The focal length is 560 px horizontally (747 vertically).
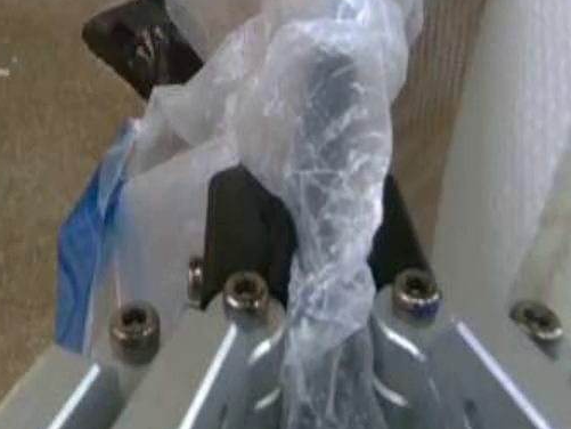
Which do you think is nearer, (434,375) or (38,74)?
(434,375)

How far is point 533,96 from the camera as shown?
12.4 centimetres

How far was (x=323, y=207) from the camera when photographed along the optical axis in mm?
113

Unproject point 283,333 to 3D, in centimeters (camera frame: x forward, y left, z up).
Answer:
(9.9, 0.1, -1.5)

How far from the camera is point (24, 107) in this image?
51.3 cm

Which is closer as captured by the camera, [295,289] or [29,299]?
[295,289]

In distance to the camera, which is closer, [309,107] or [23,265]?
[309,107]

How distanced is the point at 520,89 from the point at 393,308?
0.172 ft

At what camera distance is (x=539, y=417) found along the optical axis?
0.078m

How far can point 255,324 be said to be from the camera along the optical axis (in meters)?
0.098

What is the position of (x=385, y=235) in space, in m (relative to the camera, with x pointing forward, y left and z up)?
(0.116, -0.020, -0.003)

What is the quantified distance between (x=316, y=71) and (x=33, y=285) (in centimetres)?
37.9

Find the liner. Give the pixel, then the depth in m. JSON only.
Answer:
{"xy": [318, 38], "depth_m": 0.115}

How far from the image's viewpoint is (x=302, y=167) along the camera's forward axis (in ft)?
0.377

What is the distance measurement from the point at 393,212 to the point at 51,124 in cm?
46.8

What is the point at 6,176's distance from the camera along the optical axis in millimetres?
469

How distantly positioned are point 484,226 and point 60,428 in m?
0.097

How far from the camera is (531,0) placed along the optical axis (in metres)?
0.125
